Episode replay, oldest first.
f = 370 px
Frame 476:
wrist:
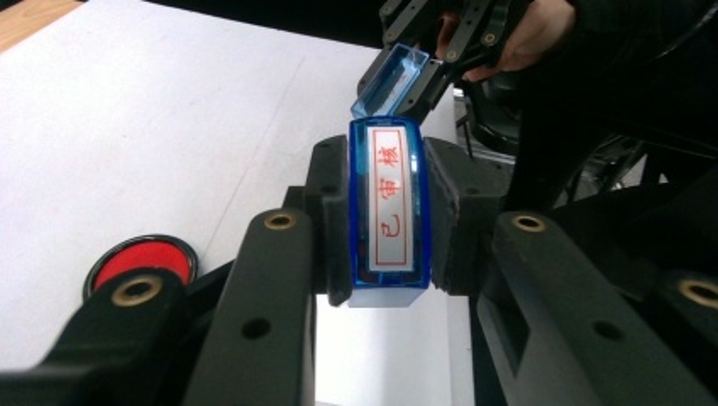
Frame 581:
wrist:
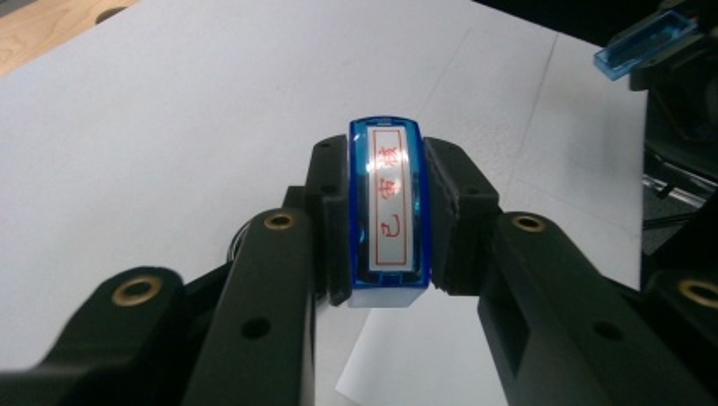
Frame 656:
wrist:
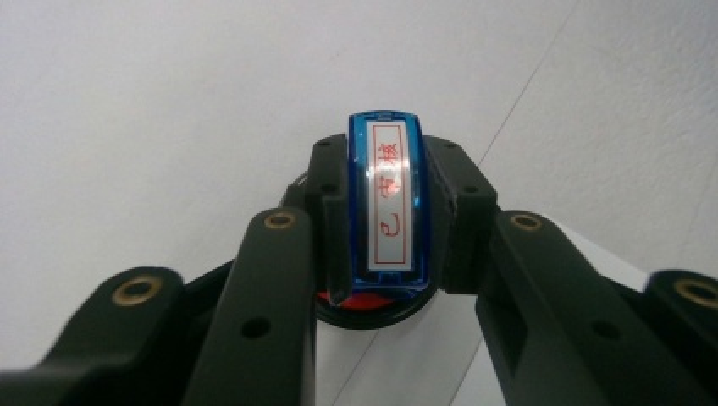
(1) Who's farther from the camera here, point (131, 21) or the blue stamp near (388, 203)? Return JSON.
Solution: {"result": "point (131, 21)"}
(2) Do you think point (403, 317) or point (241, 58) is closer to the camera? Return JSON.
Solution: {"result": "point (403, 317)"}
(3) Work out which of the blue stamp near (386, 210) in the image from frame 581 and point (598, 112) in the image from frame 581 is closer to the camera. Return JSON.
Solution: {"result": "blue stamp near (386, 210) in the image from frame 581"}
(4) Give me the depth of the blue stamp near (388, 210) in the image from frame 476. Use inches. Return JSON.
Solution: {"result_in": 4.0}
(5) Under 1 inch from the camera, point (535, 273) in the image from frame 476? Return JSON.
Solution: {"result": false}
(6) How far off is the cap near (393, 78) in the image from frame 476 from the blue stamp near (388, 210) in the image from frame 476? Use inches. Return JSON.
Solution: {"result_in": 5.3}
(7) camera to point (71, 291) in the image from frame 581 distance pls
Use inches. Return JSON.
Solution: {"result_in": 8.2}
